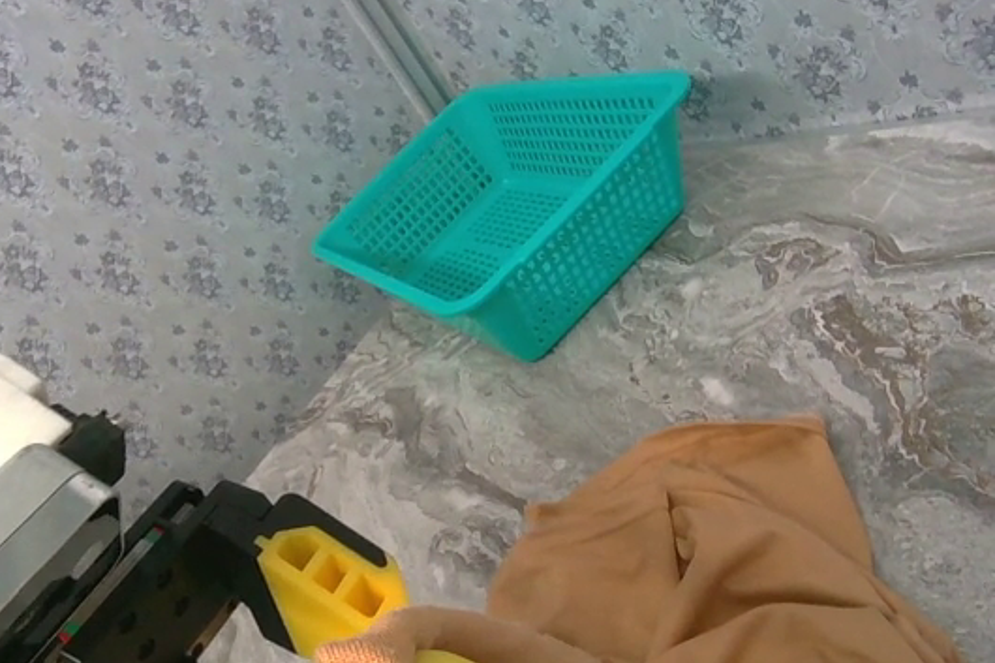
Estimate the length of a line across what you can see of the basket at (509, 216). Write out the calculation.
Actual size: about 26.0 cm
Opposite edges: (419, 307), (652, 73)
Size in pixels = sqrt((652 - 419)^2 + (307 - 73)^2) = 330 px
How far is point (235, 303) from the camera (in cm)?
80.2
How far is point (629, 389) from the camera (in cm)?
52.0
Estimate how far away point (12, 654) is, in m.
0.17
